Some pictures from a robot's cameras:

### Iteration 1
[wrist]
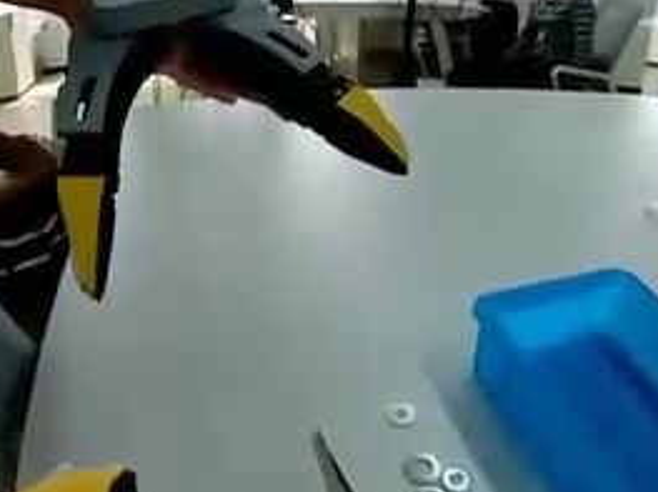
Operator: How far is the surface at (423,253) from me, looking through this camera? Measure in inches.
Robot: 16.7
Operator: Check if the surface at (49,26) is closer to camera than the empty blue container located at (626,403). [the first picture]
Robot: No.

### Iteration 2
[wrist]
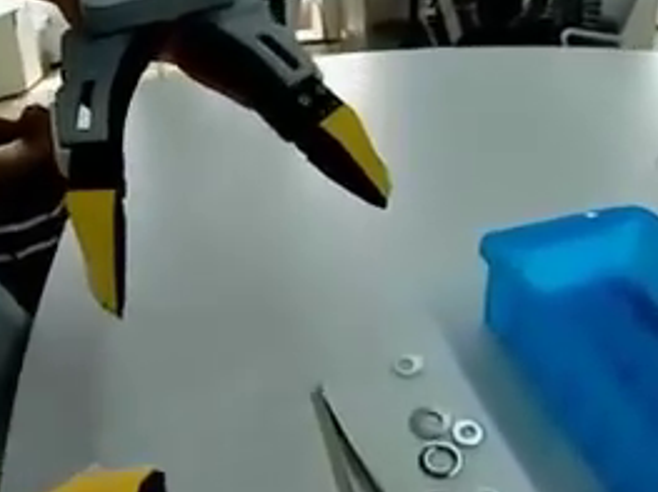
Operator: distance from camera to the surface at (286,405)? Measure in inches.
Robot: 9.8
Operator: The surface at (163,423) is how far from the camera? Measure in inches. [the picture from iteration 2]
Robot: 9.6

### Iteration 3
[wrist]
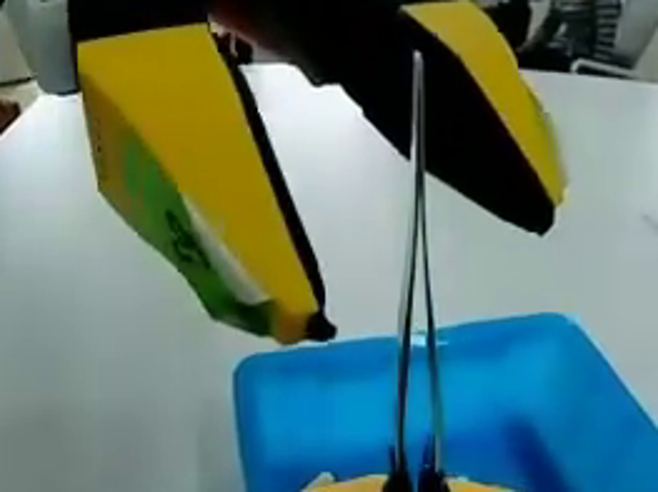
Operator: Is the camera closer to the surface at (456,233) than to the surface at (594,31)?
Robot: Yes.
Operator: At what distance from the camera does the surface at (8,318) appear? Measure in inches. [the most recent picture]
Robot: 9.9
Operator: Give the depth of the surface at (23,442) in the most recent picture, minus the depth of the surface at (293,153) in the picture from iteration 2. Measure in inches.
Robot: -12.1

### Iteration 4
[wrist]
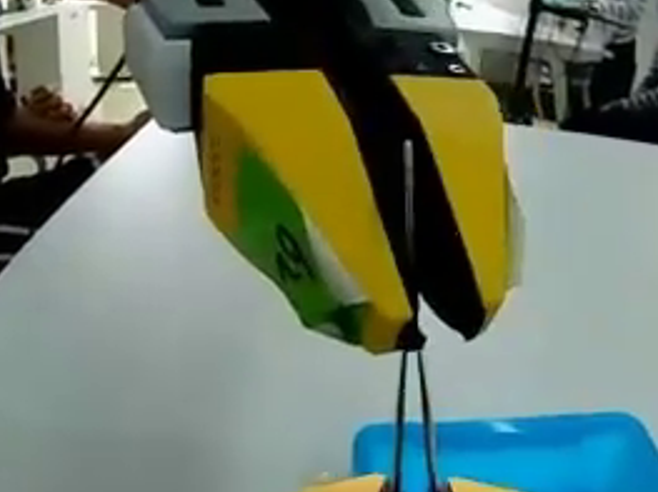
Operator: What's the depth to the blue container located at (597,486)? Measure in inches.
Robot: 7.8
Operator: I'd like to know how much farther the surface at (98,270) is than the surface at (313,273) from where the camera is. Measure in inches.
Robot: 11.5
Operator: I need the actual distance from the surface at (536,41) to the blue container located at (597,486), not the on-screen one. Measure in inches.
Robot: 83.2
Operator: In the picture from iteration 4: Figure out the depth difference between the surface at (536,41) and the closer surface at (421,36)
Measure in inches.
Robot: 72.1
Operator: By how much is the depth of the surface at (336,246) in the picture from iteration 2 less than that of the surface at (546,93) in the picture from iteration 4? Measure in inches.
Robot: 69.4
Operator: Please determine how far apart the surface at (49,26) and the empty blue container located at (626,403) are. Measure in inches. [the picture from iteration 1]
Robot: 190.0
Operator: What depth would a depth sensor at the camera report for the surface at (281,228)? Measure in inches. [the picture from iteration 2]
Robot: 15.1
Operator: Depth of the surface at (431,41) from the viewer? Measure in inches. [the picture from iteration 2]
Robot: 91.6
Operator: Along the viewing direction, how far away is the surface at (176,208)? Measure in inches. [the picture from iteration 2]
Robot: 16.4
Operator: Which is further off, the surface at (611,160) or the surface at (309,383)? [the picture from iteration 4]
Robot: surface at (611,160)
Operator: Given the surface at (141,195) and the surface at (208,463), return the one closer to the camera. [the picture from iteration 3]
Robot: surface at (141,195)
